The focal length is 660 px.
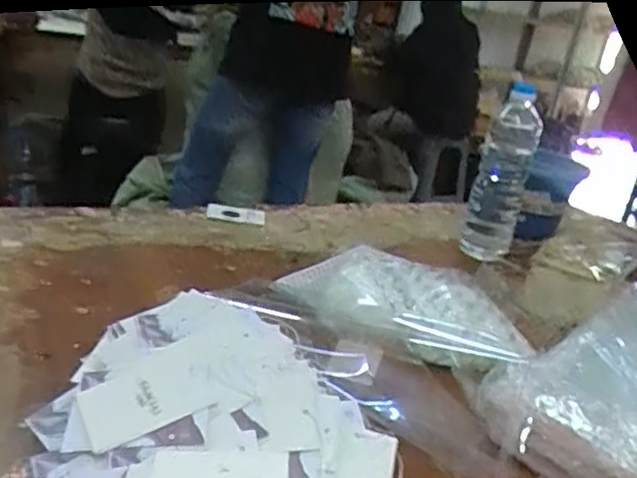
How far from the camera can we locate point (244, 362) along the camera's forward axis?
0.522 m

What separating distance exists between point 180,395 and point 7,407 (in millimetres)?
150

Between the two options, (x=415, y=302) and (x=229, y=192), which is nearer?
(x=415, y=302)

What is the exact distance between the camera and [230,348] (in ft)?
1.761

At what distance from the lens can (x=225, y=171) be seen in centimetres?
247.2

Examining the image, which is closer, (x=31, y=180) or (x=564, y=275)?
(x=564, y=275)

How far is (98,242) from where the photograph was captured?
0.843m

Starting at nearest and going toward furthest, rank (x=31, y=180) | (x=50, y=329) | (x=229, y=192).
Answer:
(x=50, y=329) → (x=31, y=180) → (x=229, y=192)

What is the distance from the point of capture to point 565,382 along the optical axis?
1.864ft

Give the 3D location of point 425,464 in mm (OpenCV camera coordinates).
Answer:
(88, 187, 546)

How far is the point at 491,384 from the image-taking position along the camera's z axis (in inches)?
23.17

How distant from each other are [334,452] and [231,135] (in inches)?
78.33

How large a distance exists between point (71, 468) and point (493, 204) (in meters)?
0.732

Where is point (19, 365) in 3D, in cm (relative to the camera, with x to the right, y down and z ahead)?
(-25.8, 10.9, 57.0)

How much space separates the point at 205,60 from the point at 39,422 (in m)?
2.106

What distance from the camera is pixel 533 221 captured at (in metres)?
1.107

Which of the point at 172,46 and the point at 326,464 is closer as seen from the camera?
the point at 326,464

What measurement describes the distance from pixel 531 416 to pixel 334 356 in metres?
0.216

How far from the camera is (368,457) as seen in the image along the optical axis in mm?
474

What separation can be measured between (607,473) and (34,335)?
20.09 inches

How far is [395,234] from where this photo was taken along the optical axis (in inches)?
44.24

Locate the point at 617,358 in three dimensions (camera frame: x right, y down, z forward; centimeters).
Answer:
(31.1, 12.5, 68.7)

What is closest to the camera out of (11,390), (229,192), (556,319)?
(11,390)
